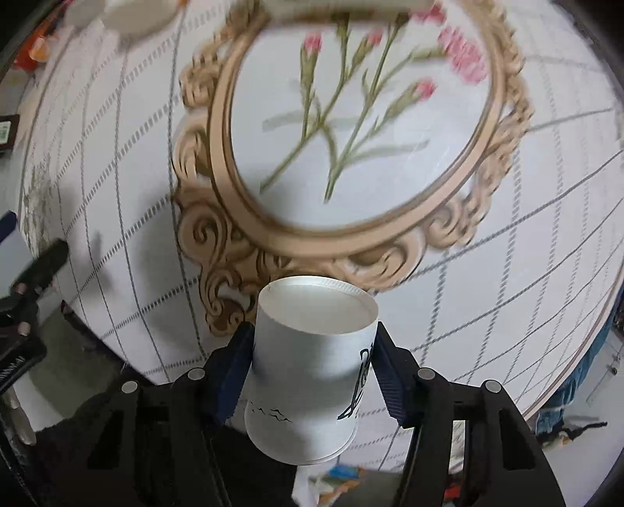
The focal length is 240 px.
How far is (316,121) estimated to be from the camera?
120mm

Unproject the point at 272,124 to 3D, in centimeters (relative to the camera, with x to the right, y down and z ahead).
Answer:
(-2.2, -8.2, 12.2)

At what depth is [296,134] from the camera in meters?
0.123

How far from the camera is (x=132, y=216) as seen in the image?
0.147 m

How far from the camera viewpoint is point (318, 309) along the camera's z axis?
0.318ft

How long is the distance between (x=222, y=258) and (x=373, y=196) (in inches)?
4.07

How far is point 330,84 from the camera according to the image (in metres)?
0.111

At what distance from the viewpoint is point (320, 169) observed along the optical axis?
12.9 centimetres

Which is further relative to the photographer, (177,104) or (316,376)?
(177,104)

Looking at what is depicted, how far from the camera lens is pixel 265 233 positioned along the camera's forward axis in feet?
0.474

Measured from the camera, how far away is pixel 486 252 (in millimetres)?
137

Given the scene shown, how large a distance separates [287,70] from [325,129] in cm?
4.7

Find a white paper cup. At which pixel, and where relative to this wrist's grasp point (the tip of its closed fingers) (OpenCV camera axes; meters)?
[307, 374], offset (-0.002, 0.004, -0.048)

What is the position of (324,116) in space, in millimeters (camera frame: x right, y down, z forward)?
(8, -84, 118)

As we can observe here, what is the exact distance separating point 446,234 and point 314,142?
0.326 feet

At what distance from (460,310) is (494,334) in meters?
0.056

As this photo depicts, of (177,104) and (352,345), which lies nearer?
(352,345)

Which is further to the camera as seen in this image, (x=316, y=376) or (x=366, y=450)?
(x=366, y=450)
